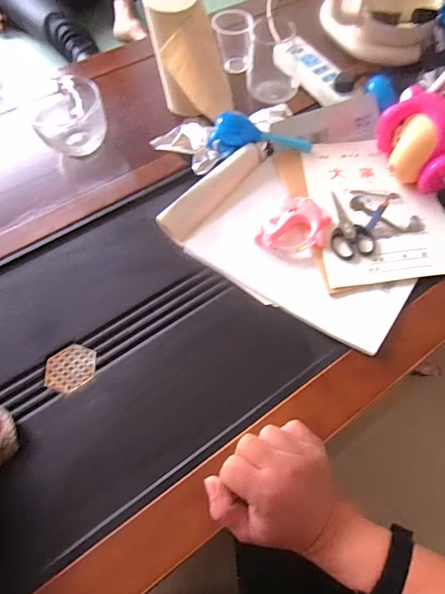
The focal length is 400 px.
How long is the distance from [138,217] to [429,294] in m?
0.415

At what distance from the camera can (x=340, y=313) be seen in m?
0.475

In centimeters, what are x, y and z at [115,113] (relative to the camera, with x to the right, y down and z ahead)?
(-16.3, -29.8, 69.5)

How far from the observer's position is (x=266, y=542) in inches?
14.16

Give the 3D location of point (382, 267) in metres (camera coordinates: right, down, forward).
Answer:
(0.213, -0.038, 0.494)

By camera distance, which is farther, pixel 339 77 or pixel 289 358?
pixel 339 77

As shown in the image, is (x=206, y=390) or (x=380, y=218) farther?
(x=380, y=218)

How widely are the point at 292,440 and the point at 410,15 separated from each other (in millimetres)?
712

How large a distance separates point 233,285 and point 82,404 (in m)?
0.222

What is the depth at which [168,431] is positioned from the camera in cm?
45.9

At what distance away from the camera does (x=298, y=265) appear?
523mm

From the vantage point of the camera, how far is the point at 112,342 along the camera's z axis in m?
0.520

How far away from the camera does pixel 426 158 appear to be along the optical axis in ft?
1.664

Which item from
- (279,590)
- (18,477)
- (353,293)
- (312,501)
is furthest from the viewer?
(279,590)

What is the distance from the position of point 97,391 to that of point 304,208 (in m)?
0.345

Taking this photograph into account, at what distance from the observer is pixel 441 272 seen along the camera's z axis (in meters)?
0.481

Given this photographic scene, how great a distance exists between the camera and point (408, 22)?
0.644 m

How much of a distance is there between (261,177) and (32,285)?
33.8 cm

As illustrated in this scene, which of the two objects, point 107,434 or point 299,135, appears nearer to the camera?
point 107,434

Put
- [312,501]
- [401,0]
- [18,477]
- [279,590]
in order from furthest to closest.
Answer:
[401,0] > [279,590] > [18,477] > [312,501]

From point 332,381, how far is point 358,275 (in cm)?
14.5

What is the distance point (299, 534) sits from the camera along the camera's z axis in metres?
0.363

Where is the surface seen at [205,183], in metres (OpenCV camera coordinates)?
(-0.017, -0.157, 0.570)
